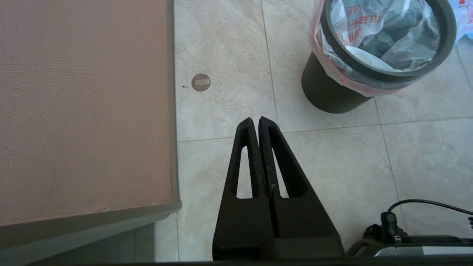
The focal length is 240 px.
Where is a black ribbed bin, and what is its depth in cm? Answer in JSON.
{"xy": [335, 99], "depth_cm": 62.5}
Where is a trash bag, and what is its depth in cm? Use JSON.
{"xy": [386, 29], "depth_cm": 53.4}
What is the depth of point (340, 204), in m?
0.651
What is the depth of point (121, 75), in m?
0.403
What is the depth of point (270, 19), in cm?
82.3
